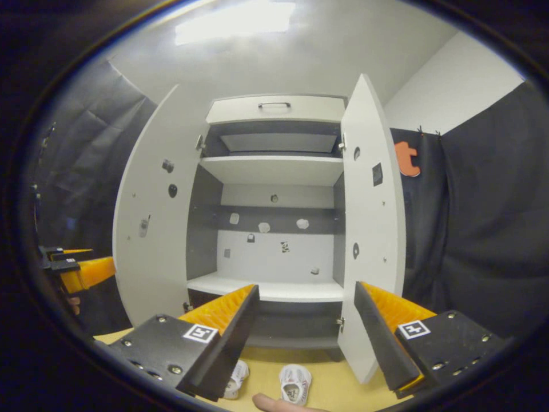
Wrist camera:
- In this photo, does the point at (x=370, y=278) lie less than 14 cm from the point the shot was taken from? Reply YES or NO.
= NO
- From where the camera is, is the point at (x=444, y=292) the more distant one compared to the point at (x=349, y=150)? Reply YES or NO.
= YES
- Camera-to-point at (x=150, y=195) range (cm)? Just the number.
= 35.9
- Which of these is closer to the viewer: the cabinet at pixel (x=275, y=109) or the point at (x=366, y=138)?
= point at (x=366, y=138)
- The point at (x=370, y=278) to the cabinet at pixel (x=275, y=109), how far (cm)? Just the number.
= 68.8
- Distance between the point at (x=189, y=99) and the point at (x=444, y=292) please
(Unit: cm) Just the number.
= 169.2
